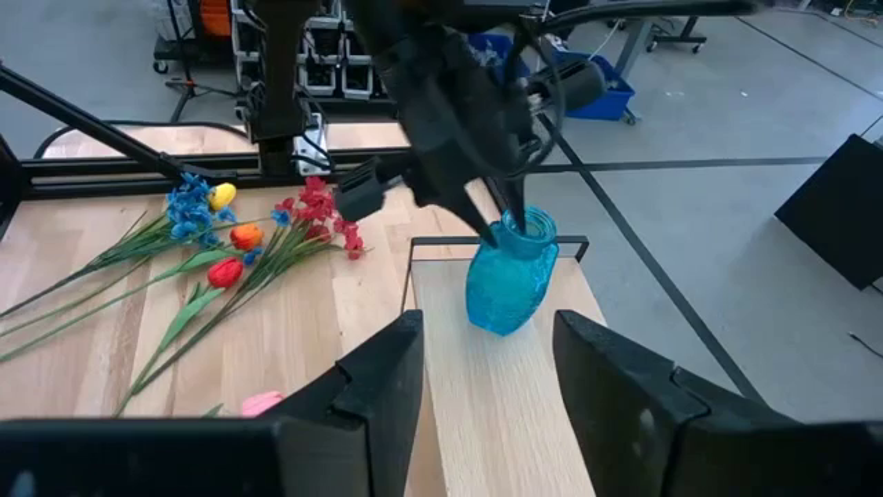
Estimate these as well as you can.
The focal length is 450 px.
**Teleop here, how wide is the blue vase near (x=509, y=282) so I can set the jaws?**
66 mm

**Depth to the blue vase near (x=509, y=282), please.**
374 mm

